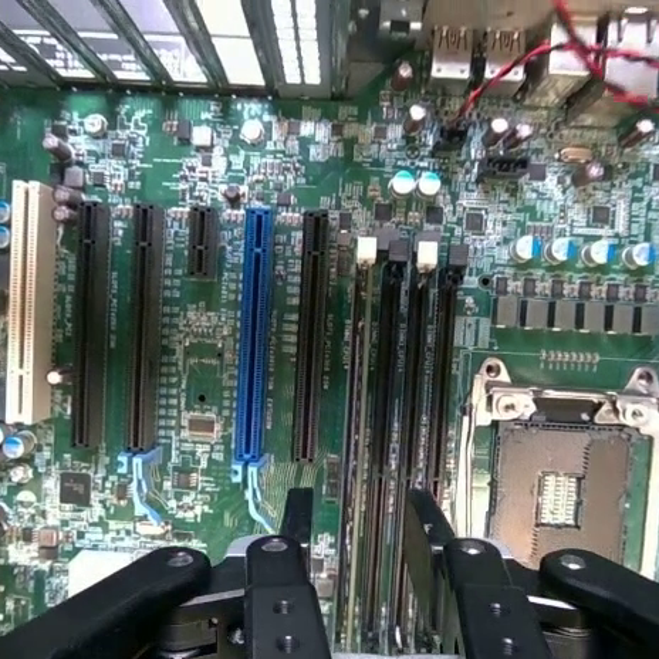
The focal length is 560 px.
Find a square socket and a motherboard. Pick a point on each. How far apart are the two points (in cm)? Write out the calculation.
Square socket: pixel (561, 483), depth ≈ 20.7 cm
Motherboard: pixel (203, 384), depth ≈ 21.0 cm
Gap across the image ≈ 13.8 cm
Depth gap = 21.0 - 20.7 = 0.3 cm
Straight-line distance = √(gap across the image² + depth gap²) = √(13.8² + 0.3²) = 13.8 cm
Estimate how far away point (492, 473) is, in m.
0.207
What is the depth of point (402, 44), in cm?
19.5
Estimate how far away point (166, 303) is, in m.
0.209
